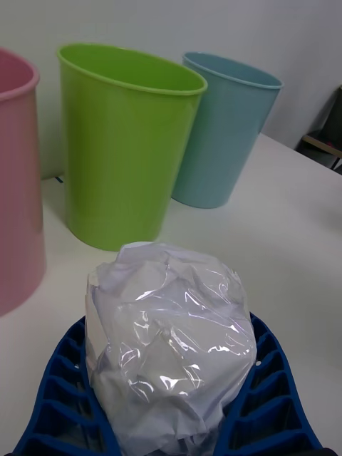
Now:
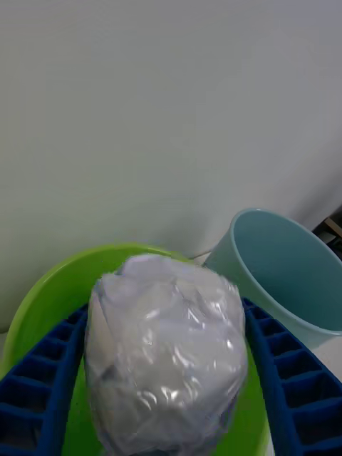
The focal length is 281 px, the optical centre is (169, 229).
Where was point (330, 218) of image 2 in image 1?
[308, 134]
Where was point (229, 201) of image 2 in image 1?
hidden
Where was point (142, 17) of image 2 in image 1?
out of view
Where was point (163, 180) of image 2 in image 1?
[133, 42]
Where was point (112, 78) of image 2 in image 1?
out of view
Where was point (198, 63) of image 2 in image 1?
out of view
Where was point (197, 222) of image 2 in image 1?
hidden
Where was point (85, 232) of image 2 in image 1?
hidden
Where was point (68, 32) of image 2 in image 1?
out of view
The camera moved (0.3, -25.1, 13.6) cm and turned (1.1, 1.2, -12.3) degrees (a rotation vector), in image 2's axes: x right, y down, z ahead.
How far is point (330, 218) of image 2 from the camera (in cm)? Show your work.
Match in image 1: (308, 134)
Lens distortion: small
Corrected for the turn = (308, 134) rotated by (-1.1, -1.2, 12.3) degrees = (316, 171)
Shift in y = 171 - 218 = -47 px
Pixels from centre = 171 - 229 = -58 px
Depth = (focal length * move down - pixels from centre * move ahead) / shift = (281 * (-25.1) - (-58) * 13.6) / (-47) = (-7053.1 - (-788.8)) / (-47) = -6264.3 / (-47) = 133.3 cm
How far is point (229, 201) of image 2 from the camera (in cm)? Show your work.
Match in image 1: hidden, so can't triangulate
Depth ~ 48.4 cm
